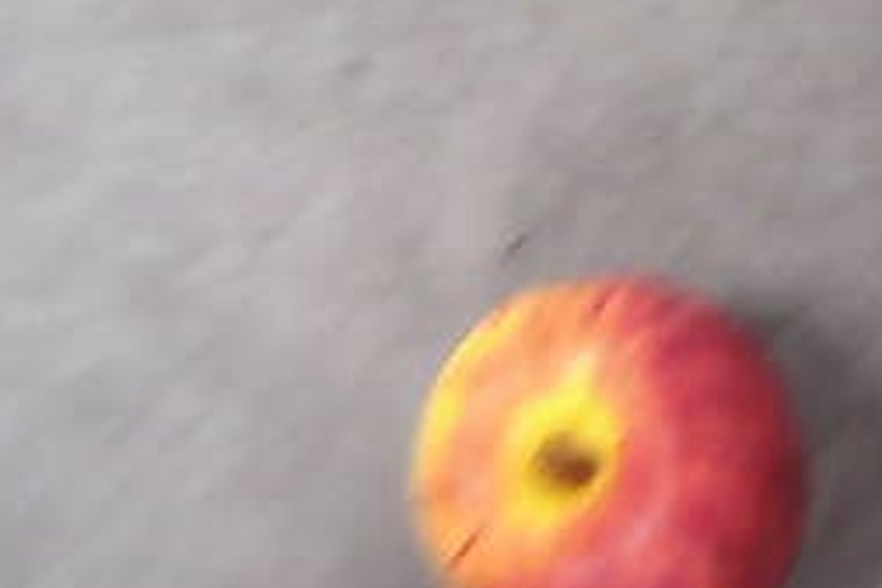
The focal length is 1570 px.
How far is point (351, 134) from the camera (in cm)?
39.8
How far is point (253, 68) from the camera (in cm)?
41.7
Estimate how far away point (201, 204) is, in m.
0.408
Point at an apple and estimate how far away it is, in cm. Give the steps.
Position in the image: (610, 467)
Edge pixels: (416, 496), (802, 453)
Size in the image = √((802 - 416)² + (496 - 453)²) = 388 px
True size ≈ 7.5 cm
Depth = focal length · true size / size in the image = 1570 · 7.5 / 388 = 30.3 cm
